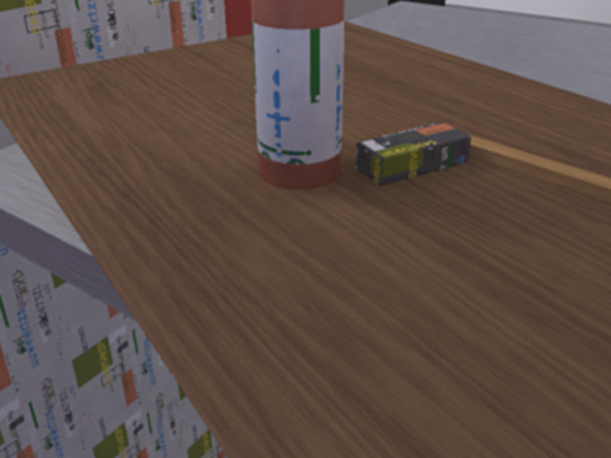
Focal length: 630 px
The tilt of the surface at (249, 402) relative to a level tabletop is 0°.
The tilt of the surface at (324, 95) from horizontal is 90°.
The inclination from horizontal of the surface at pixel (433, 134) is 0°.
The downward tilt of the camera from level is 32°.
